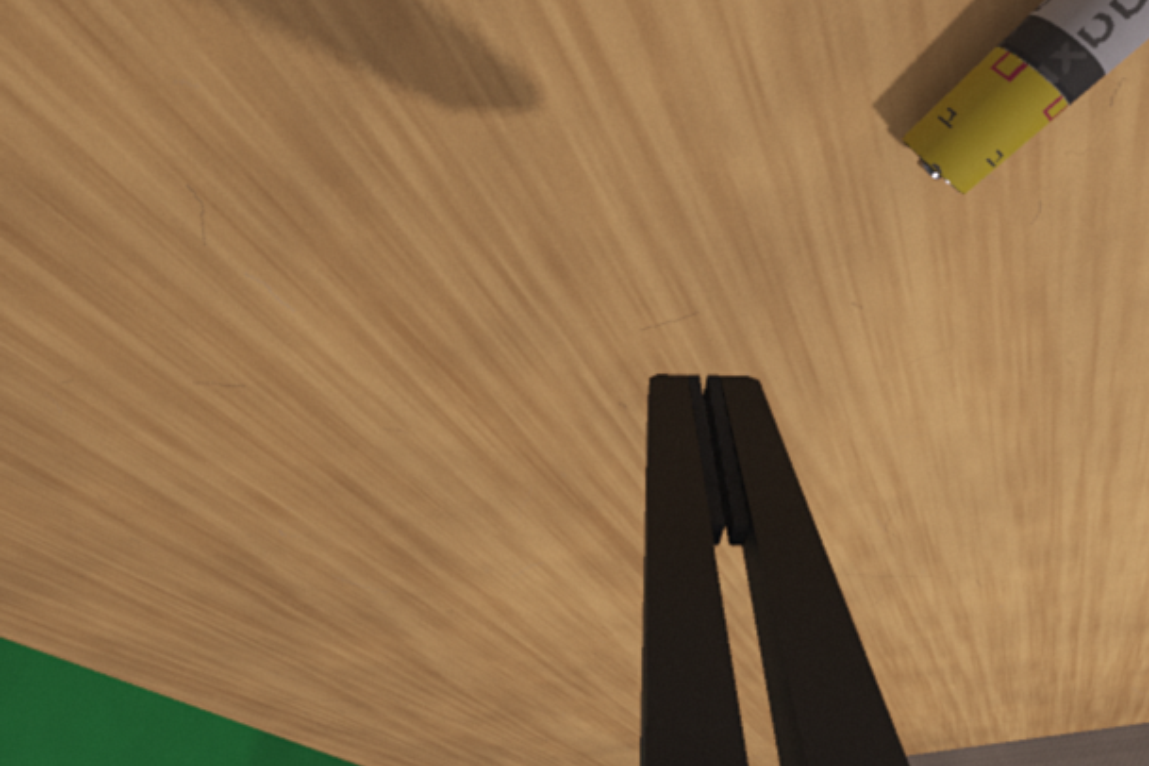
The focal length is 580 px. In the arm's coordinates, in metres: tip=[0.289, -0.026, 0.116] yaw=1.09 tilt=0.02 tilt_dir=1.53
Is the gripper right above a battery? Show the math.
Battery: at (1072, 36)
Going straight down, the gripper lands at: (666, 208)
Gap right in the image ≈ 0.068 m
Gap up in the image ≈ 0.045 m
Image right, in the arm's axes = (cos(yaw), sin(yaw)) = (cos(1.09), sin(1.09)) = (0.462, 0.887)
Image up, in the arm's axes = (-sin(yaw), cos(yaw)) = (-0.887, 0.462)
Move = gap right × image right + gap up × image up = 0.068 × (0.462, 0.887) + 0.045 × (-0.887, 0.462) = (-0.008, 0.081) m
Target = tip + move = (0.289, -0.026) + (-0.008, 0.081) = (0.281, 0.055) m
Distance to move = √((-0.008)² + 0.081²) = 0.081 m
Lined up (within 0.02 m)? 0.081 ≥ 0.02, so no
